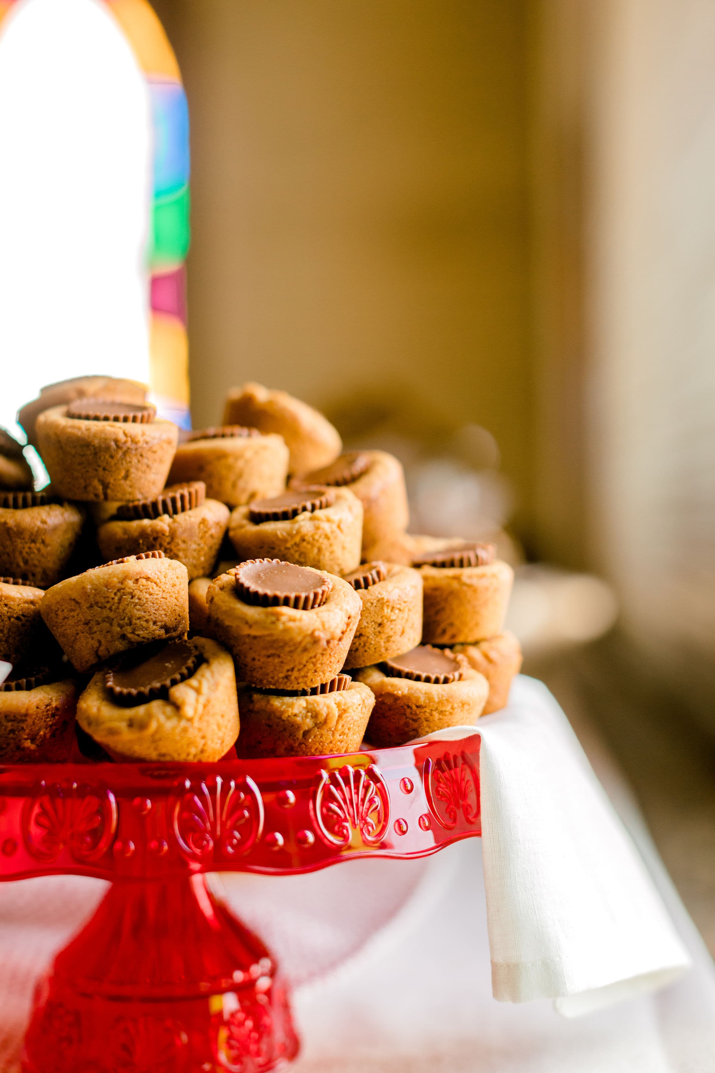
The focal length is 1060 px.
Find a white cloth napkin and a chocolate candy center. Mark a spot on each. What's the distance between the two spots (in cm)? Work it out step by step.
White cloth napkin: pixel (563, 869), depth ≈ 30.4 cm
Chocolate candy center: pixel (152, 673), depth ≈ 29.1 cm
Offset in the image plane ≈ 12.8 cm
Depth offset = 30.4 − 29.1 = 1.3 cm
Total distance = √(offset in the image plane² + depth offset²) = √(12.8² + 1.3²) = 12.9 cm
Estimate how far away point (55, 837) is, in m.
0.27
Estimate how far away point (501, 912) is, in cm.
29.2
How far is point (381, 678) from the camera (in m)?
0.33
